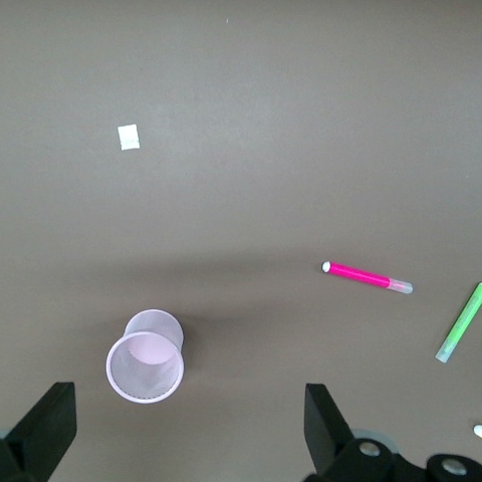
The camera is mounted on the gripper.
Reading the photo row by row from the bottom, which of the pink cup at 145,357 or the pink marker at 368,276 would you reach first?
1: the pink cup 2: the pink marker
1
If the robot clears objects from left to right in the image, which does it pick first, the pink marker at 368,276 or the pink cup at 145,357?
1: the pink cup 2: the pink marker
1
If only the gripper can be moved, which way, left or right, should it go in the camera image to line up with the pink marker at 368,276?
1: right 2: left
1
